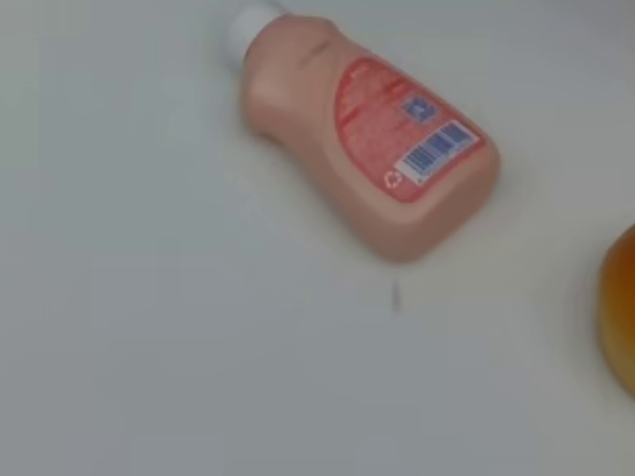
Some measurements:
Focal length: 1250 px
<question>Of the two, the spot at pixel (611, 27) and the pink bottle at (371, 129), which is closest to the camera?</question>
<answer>The pink bottle at (371, 129).</answer>
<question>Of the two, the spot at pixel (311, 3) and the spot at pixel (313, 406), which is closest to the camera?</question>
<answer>The spot at pixel (313, 406).</answer>
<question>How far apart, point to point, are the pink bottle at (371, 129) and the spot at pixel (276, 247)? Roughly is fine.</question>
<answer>2 inches.</answer>
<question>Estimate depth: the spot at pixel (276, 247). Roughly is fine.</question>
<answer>17 inches.</answer>
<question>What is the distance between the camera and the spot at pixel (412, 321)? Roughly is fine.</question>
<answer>16 inches.</answer>
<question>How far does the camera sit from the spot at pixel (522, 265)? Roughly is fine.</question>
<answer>17 inches.</answer>
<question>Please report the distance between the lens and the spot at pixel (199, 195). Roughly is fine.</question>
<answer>17 inches.</answer>
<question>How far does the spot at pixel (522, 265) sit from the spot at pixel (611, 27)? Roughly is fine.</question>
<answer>5 inches.</answer>
